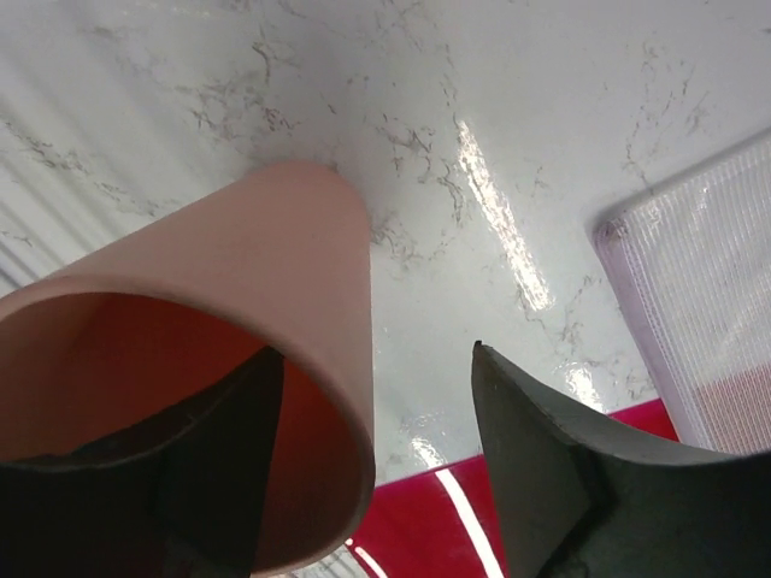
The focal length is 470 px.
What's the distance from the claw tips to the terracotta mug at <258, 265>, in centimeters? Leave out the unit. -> 6.3
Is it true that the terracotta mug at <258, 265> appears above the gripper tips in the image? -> yes
